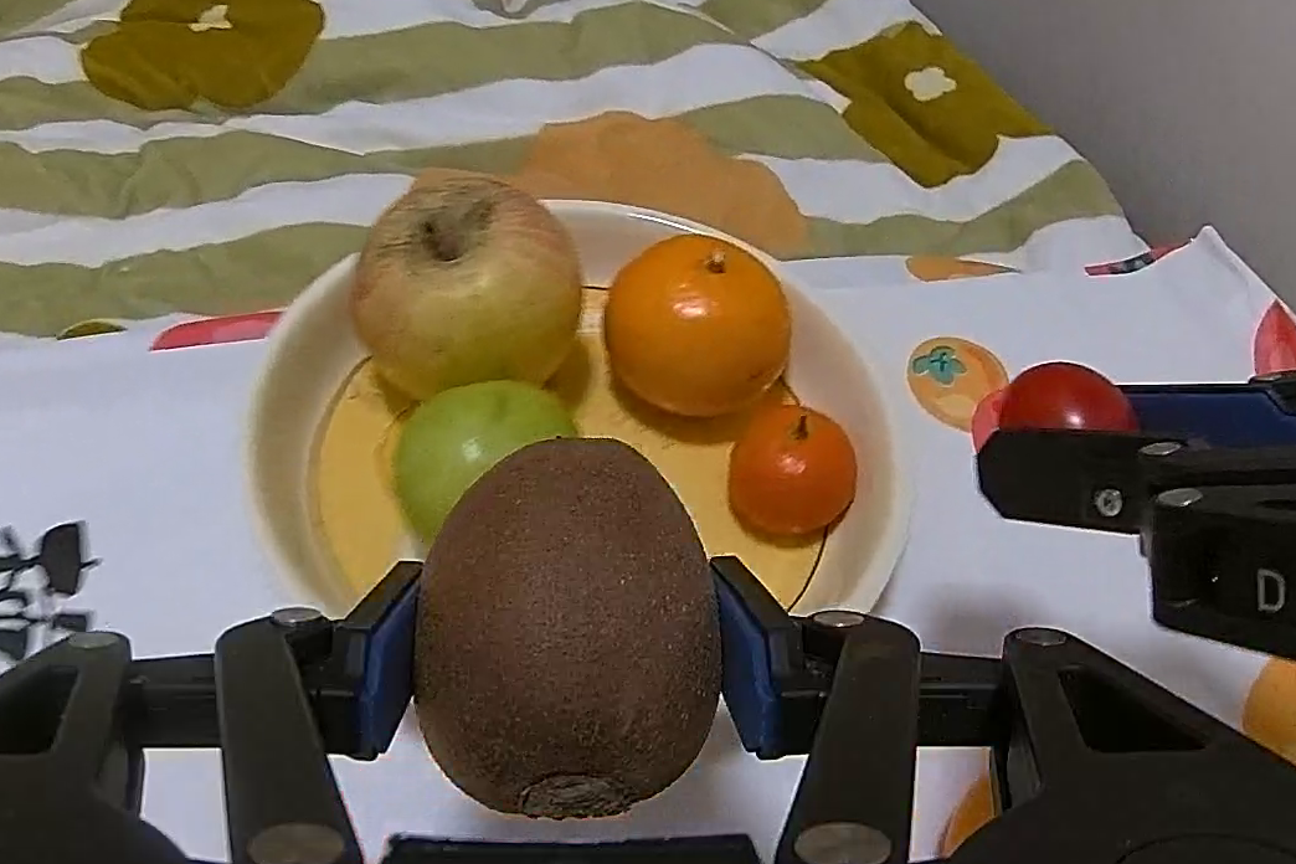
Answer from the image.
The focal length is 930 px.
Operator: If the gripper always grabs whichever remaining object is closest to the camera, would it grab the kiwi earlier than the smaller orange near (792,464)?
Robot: Yes
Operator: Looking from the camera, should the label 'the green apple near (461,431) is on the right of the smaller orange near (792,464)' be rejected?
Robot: Yes
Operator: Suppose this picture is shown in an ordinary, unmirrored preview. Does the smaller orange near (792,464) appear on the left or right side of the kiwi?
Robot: Right
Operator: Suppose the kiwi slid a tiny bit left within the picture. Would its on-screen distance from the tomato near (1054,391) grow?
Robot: Yes
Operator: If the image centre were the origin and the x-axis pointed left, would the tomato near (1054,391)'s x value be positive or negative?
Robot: Negative
